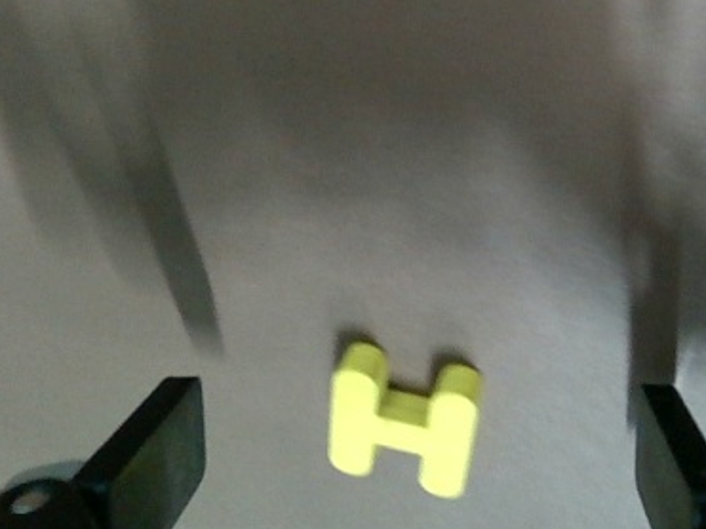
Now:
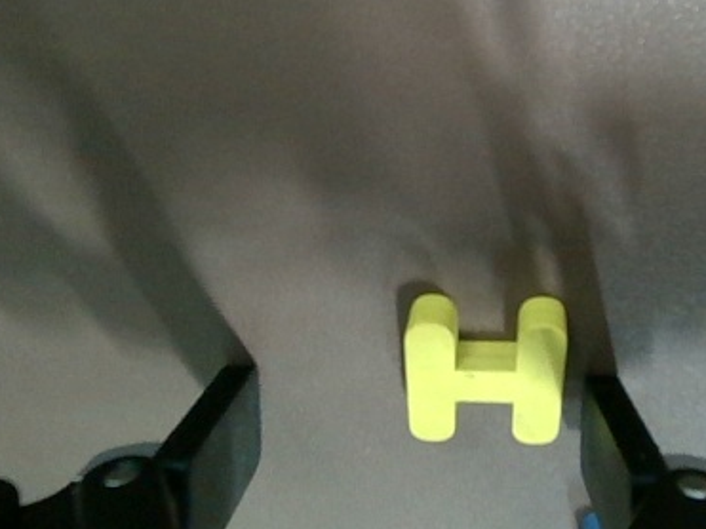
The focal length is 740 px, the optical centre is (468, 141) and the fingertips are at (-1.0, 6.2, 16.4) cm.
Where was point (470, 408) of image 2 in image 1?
[385, 452]
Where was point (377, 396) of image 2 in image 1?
[309, 423]
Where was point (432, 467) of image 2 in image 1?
[349, 497]
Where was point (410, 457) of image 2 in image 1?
[330, 485]
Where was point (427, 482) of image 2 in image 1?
[344, 510]
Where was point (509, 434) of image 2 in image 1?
[417, 482]
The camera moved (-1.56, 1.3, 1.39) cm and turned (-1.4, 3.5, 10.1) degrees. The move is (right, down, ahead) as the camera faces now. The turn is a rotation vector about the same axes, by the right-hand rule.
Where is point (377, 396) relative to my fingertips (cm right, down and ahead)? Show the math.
In image 1: (309, 423)
Lens distortion: small
With the camera's turn undone = (309, 423) rotated by (1.4, -3.5, -10.1) degrees = (314, 434)
Parallax in x = 314 - 377 = -63 px
Pixels from centre = 314 - 468 = -154 px
Depth = (focal length × move right - pixels from centre × move ahead) / parallax = (740 × (-1.56) - (-154) × 1.39) / (-63) = (-1154.4 - (-214.06)) / (-63) = -940.34 / (-63) = 14.9 cm
Right of the camera = (x - centre x) × depth / focal length = (377 - 468) × 14.9 / 740 = -1.8 cm
Down from the camera = (y - centre y) × depth / focal length = (396 - 141) × 14.9 / 740 = 5.1 cm
From the fingertips = (right, down, depth) - fingertips = (-1.8, 5.1, 14.9) - (-1.0, 6.2, 16.4) = (-0.8, -1.1, -1.5) cm
Between the fingers? maybe
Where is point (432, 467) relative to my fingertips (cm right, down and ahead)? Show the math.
In image 1: (349, 497)
Lens distortion: small
With the camera's turn undone = (349, 497) rotated by (1.4, -3.5, -10.1) degrees = (367, 497)
Parallax in x = 367 - 432 = -65 px
Pixels from centre = 367 - 468 = -101 px
Depth = (focal length × move right - pixels from centre × move ahead) / parallax = (740 × (-1.56) - (-101) × 1.39) / (-65) = (-1154.4 - (-140.39)) / (-65) = -1014.01 / (-65) = 15.6 cm
Right of the camera = (x - centre x) × depth / focal length = (432 - 468) × 15.6 / 740 = -0.8 cm
Down from the camera = (y - centre y) × depth / focal length = (467 - 141) × 15.6 / 740 = 6.9 cm
From the fingertips = (right, down, depth) - fingertips = (-0.8, 6.9, 15.6) - (-1.0, 6.2, 16.4) = (0.2, 0.7, -0.8) cm
Between the fingers? yes
